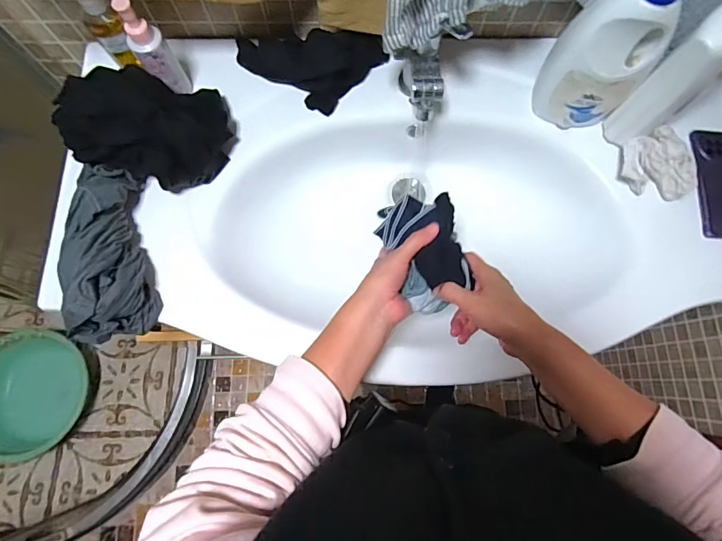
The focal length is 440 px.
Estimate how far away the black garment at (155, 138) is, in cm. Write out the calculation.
Endpoints: (53, 102), (229, 154)
Physical span ~ 23.7 cm
Span in pixels = sqrt((229 - 53)**2 + (154 - 102)**2) = 184 px
Depth = focal length * physical span / span in pixels = 440 * 23.7 / 184 = 56.7 cm
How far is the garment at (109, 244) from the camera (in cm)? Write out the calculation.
Endpoints: (84, 164), (109, 339)
Physical span ~ 21.6 cm
Span in pixels = sqrt((109 - 84)**2 + (339 - 164)**2) = 177 px
Depth = focal length * physical span / span in pixels = 440 * 21.6 / 177 = 53.7 cm
